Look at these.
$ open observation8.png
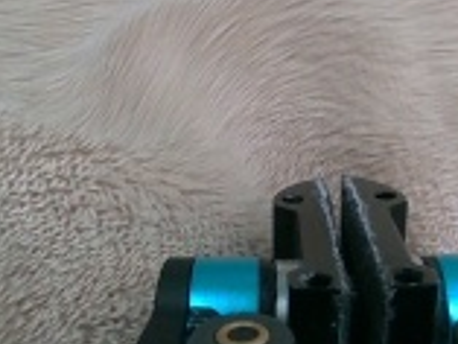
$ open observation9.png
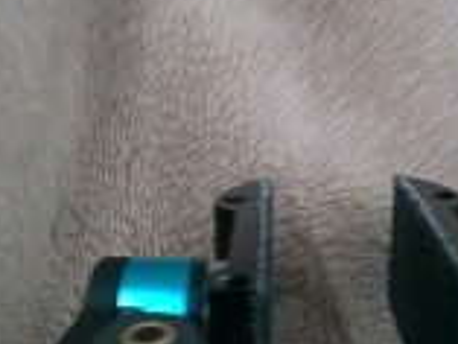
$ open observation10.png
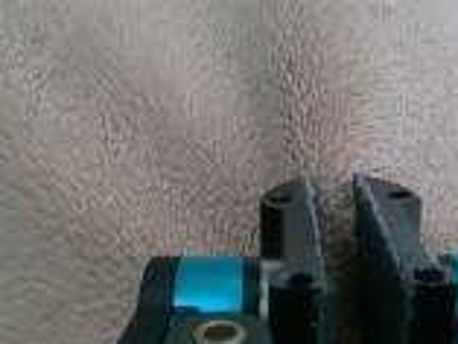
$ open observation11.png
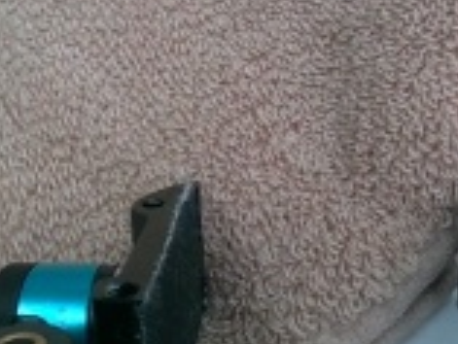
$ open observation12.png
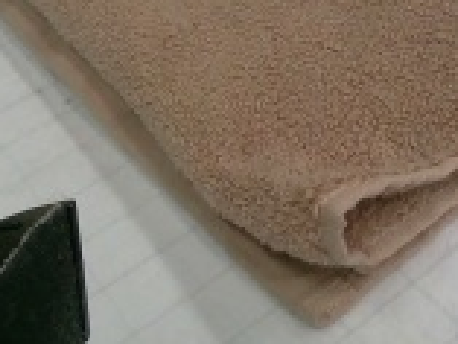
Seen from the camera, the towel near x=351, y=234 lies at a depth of seventeen centimetres.
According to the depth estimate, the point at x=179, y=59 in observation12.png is twenty-two centimetres from the camera.
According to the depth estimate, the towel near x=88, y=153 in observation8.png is fourteen centimetres from the camera.
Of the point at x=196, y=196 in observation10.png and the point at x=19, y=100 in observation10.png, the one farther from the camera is the point at x=19, y=100 in observation10.png.
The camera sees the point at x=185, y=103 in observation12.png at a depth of twenty-one centimetres.
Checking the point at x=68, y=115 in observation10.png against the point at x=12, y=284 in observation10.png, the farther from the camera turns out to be the point at x=68, y=115 in observation10.png.
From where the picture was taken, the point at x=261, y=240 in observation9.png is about nine centimetres away.
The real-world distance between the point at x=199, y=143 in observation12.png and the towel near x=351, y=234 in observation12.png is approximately six centimetres.
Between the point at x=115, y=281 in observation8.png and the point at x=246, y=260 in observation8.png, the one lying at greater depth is the point at x=115, y=281 in observation8.png.
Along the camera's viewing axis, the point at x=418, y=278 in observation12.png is eighteen centimetres out.
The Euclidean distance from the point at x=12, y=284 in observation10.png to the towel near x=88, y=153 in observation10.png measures four centimetres.
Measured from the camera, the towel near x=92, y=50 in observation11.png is thirteen centimetres away.
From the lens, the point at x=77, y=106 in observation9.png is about thirteen centimetres away.
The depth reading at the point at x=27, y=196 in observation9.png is eleven centimetres.
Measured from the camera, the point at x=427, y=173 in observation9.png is thirteen centimetres away.
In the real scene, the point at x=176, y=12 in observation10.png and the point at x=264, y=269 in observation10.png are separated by eleven centimetres, point to point.
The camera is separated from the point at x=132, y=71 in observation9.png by fourteen centimetres.
